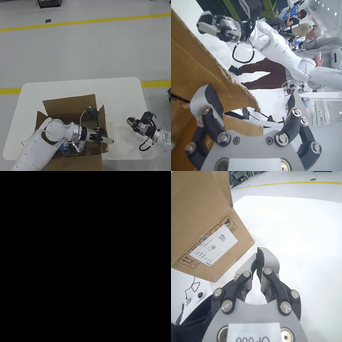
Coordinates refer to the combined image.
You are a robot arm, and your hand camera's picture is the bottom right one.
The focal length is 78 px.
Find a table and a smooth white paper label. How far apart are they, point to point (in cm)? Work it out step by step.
Table: at (303, 235), depth ≈ 26.4 cm
Smooth white paper label: at (214, 245), depth ≈ 24.6 cm
Offset across the image ≈ 30.0 cm
Depth offset = 26.4 − 24.6 = 1.8 cm
Total distance = √(offset across the image² + depth offset²) = √(30.0² + 1.8²) = 30.1 cm
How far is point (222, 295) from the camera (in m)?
0.067
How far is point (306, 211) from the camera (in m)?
0.315
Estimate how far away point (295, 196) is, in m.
1.475
